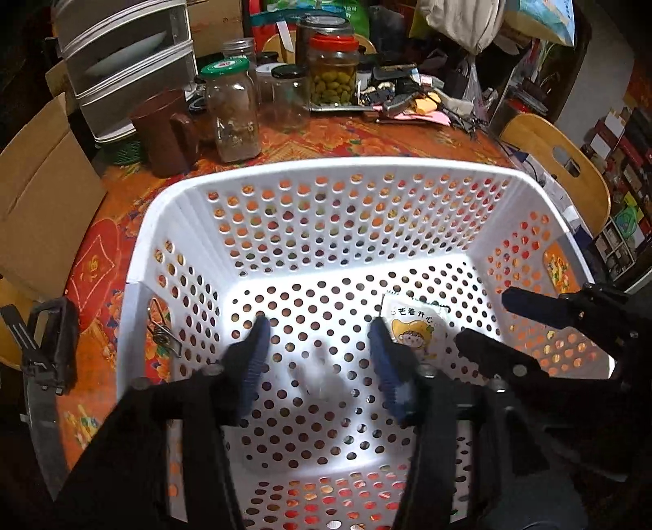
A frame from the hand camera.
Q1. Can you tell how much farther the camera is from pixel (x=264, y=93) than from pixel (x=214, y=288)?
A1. 14.9 centimetres

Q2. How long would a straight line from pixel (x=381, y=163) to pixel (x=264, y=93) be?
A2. 31.6 centimetres

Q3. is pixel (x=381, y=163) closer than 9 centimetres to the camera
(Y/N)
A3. N

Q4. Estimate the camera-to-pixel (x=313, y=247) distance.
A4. 20.3 centimetres

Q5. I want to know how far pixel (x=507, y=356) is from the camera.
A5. 9.0 centimetres

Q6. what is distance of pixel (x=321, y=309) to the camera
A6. 21.3 centimetres

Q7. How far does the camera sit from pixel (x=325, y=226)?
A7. 18.7 centimetres

